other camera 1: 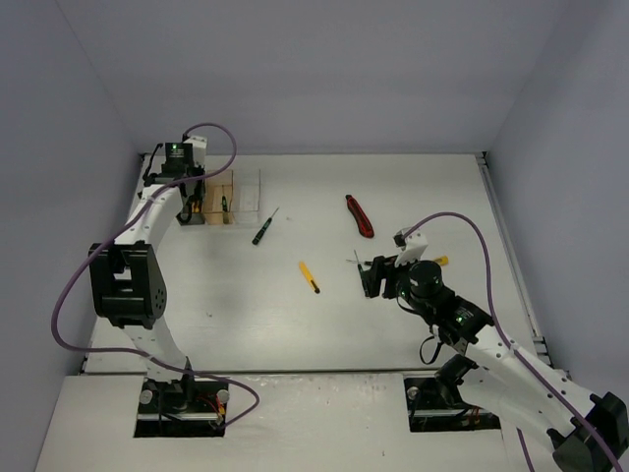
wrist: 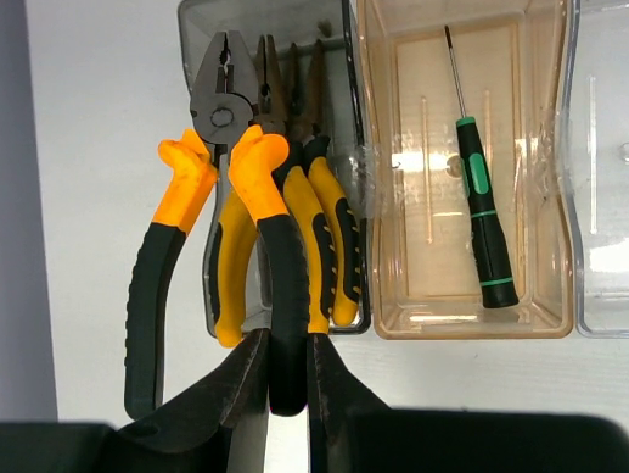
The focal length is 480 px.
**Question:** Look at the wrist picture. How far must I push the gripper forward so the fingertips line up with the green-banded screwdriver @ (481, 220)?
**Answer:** 4 inches ahead.

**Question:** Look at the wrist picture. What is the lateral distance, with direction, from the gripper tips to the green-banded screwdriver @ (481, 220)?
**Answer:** Approximately 4 inches to the right.

